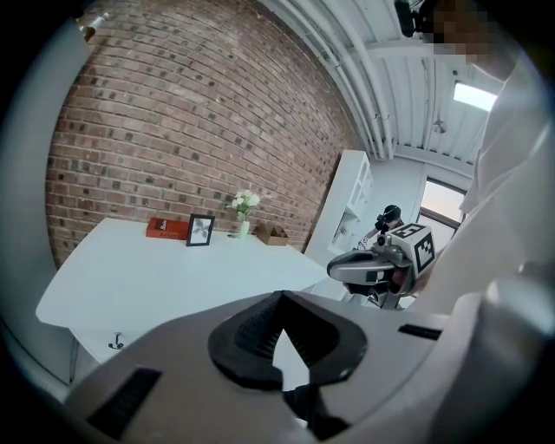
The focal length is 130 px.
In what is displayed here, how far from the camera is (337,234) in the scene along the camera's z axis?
191.6 centimetres

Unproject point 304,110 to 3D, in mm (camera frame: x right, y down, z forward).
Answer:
(219, -964, 892)

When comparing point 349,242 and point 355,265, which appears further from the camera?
point 349,242

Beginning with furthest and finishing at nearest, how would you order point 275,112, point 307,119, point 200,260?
point 307,119 → point 275,112 → point 200,260

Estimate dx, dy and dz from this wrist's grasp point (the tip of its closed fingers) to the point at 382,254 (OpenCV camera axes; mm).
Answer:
(180, 2, 88)

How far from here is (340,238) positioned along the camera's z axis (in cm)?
187.9

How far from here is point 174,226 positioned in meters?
0.564

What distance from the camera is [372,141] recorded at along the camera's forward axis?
1.647 metres

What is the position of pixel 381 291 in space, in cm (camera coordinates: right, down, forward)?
(18.1, 11.9, 18.0)

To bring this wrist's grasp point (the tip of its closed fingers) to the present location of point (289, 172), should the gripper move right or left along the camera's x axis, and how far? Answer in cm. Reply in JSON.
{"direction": "right", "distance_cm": 7.8}

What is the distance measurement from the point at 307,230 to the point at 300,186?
0.574 meters

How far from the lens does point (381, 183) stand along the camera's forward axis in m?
1.948

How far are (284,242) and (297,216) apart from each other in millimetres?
419

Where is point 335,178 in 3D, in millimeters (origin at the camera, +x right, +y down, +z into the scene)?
(651, -534, 1401)

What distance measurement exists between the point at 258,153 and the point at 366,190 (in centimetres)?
167.8

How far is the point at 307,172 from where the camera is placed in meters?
1.185

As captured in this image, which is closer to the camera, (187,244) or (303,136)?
(187,244)

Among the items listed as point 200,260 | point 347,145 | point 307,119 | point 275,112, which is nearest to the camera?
point 200,260

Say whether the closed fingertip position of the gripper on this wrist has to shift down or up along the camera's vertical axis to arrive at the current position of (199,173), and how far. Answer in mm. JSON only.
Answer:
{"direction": "up", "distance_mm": 334}

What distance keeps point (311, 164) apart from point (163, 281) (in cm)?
134.2

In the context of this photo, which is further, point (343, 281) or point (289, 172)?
point (289, 172)

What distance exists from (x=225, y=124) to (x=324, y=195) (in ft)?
4.195

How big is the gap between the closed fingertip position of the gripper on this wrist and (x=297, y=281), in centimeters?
54.3

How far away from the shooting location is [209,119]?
1.790ft

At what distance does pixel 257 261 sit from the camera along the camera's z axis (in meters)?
0.652

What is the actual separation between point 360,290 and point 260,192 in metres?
0.868

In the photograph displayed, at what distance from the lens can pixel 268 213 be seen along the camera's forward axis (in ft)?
3.514
